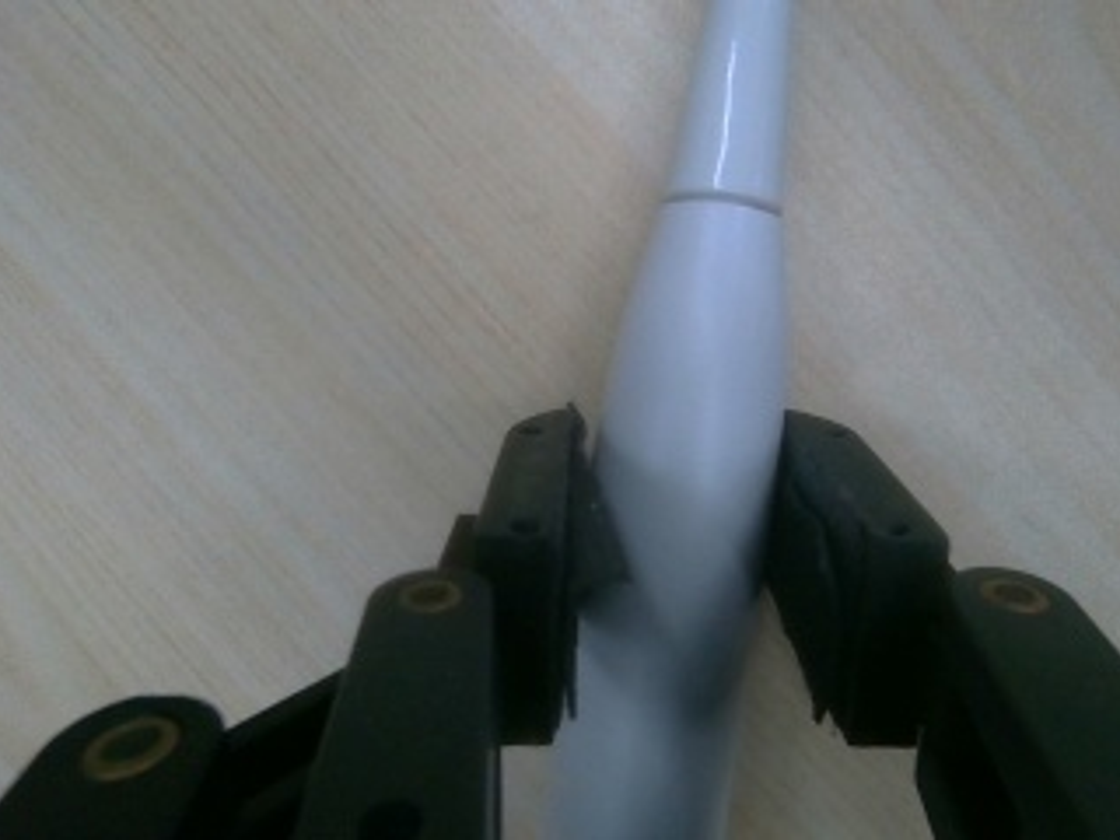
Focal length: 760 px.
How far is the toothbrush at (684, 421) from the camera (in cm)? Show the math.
Physical size ≈ 2.0 cm
Edges: (605, 410), (779, 435)
Apparent size = √((779 − 605)² + (435 − 410)²) = 176 px
Distance from the camera = focal length × physical size / apparent size = 760 × 2.0 / 176 = 8.6 cm
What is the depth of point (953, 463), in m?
0.117
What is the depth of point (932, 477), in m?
0.117
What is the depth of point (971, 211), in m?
0.114
